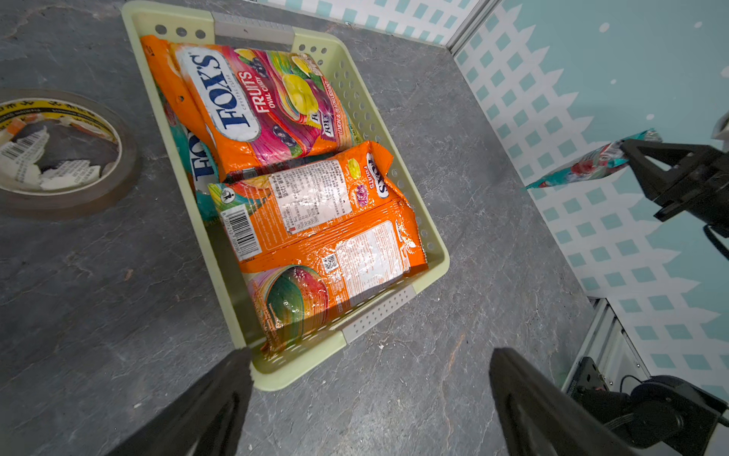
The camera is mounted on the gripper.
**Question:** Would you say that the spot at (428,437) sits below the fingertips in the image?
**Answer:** yes

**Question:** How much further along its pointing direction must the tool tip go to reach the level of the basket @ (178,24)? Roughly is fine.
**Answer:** 0.21 metres

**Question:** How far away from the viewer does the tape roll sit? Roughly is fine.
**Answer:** 0.19 metres

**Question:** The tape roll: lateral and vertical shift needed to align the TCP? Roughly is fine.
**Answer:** left: 0.22 metres, then up: 0.01 metres

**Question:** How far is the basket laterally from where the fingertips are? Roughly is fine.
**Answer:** left: 0.17 metres

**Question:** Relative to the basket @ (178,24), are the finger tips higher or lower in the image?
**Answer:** lower

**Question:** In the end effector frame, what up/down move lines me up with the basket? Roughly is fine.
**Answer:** up: 0.13 metres

